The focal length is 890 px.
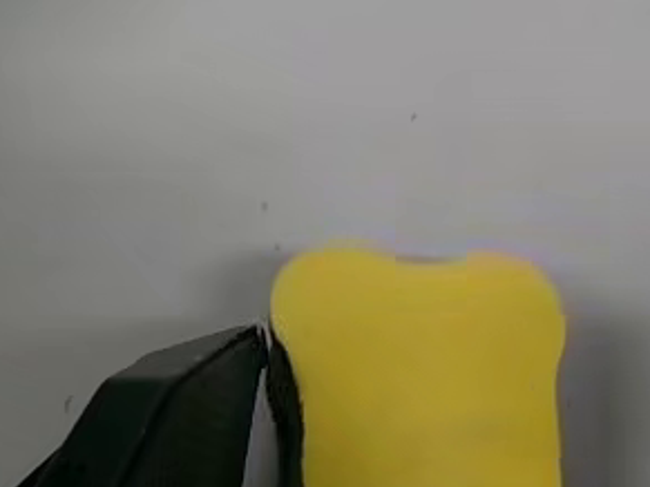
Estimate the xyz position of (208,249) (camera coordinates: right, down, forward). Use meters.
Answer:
(-0.017, 0.001, 0.140)

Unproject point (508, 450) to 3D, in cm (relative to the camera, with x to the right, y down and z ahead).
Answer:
(2.2, 2.5, 10.5)

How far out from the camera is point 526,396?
0.109 meters

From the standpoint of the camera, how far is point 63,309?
0.436 feet

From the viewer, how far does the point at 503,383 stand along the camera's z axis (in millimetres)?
110

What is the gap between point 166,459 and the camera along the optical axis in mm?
75

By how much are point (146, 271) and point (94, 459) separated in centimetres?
6.9

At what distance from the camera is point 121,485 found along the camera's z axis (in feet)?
0.222

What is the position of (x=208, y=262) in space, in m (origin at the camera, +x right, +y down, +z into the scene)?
(-0.017, 0.003, 0.139)

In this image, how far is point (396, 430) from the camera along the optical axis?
0.106m

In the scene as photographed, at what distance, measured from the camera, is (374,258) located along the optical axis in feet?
0.399

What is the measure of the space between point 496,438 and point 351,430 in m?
0.018

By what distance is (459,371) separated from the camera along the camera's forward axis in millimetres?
111

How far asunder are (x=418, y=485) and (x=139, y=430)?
42 mm

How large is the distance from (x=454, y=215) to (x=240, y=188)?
3.5 centimetres

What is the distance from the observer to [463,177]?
151 millimetres
